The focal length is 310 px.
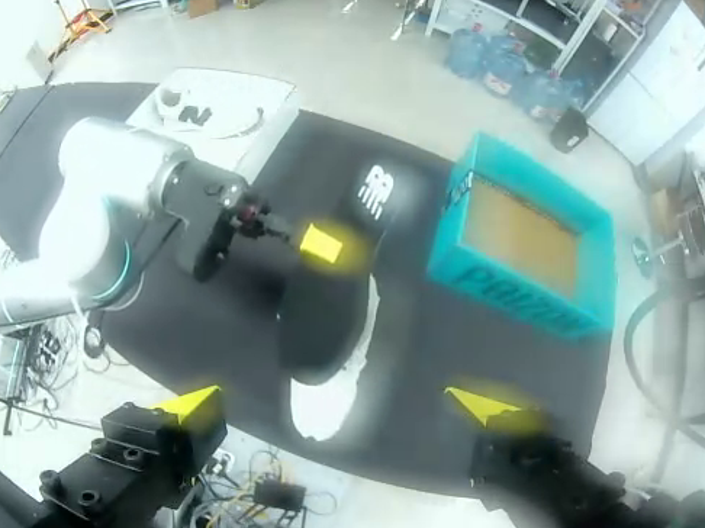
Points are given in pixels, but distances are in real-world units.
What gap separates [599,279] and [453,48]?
2121mm

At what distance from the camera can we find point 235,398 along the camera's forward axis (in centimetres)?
48.2

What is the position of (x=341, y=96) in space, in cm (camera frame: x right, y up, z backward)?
(-5.9, 110.1, -179.8)

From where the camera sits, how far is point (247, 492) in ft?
2.97

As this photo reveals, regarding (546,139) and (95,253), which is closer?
(95,253)

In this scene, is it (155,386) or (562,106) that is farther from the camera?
(562,106)

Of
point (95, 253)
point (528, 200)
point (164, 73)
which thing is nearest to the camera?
point (95, 253)

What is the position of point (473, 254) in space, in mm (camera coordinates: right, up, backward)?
(189, 16, -452)

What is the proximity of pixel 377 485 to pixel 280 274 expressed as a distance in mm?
1053

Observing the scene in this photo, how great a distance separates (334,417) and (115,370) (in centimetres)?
134.4

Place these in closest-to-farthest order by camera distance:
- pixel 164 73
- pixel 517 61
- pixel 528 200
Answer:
1. pixel 528 200
2. pixel 517 61
3. pixel 164 73

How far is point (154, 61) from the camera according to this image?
1.89 meters

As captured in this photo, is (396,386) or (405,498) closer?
(396,386)

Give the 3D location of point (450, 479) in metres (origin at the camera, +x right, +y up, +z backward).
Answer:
(0.199, -0.416, -0.468)

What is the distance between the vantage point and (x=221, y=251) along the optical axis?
11.66 inches

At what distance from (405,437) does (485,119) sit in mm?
2092

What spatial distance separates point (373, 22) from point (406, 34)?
340 millimetres

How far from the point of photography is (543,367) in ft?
1.82

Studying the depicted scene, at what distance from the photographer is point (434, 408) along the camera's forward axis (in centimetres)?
51.2

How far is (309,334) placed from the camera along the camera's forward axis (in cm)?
29.5

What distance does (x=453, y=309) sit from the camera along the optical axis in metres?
0.57

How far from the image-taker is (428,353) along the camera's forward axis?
0.54 metres

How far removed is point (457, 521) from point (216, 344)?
1.42 m
